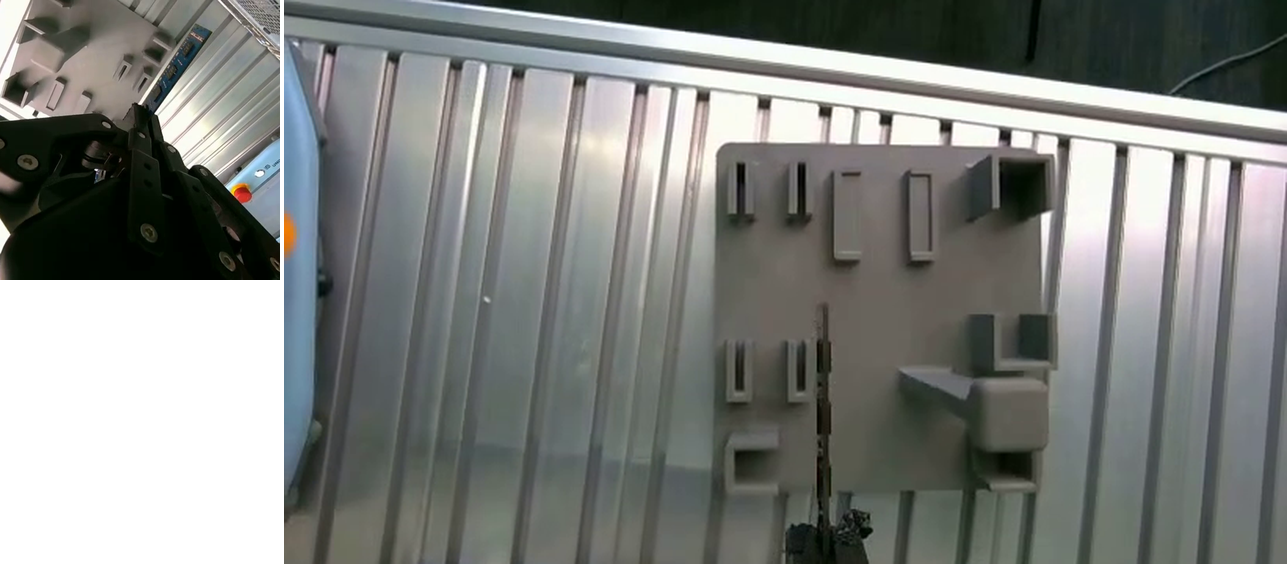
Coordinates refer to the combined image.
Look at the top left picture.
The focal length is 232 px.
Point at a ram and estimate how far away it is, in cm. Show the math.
Pixel: (176, 65)
Edge pixels: (148, 105), (203, 27)
Size in the image = √((203 − 148)² + (105 − 27)²) = 95 px
Actual size ≈ 5.9 cm
Depth = focal length × actual size / size in the image = 232 × 5.9 / 95 = 14.4 cm
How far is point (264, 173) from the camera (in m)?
0.411
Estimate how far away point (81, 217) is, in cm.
6.9
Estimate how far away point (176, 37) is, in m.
0.341
